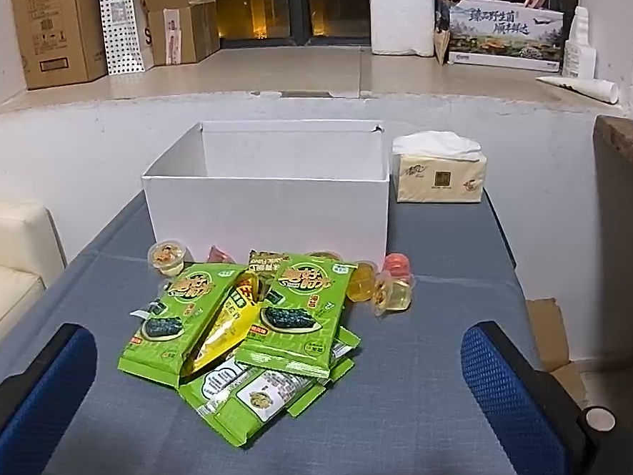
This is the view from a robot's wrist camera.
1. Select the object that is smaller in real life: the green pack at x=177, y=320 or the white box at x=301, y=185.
the green pack
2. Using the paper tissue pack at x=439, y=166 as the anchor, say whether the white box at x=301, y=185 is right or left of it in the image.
left
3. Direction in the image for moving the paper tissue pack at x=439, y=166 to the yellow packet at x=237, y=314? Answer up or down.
down
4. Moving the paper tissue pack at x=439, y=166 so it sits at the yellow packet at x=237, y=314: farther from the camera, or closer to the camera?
closer
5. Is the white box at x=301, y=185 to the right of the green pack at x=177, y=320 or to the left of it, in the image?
right
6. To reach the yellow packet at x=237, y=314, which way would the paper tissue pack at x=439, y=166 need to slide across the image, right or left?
left
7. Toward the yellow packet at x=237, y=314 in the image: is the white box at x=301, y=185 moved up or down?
down
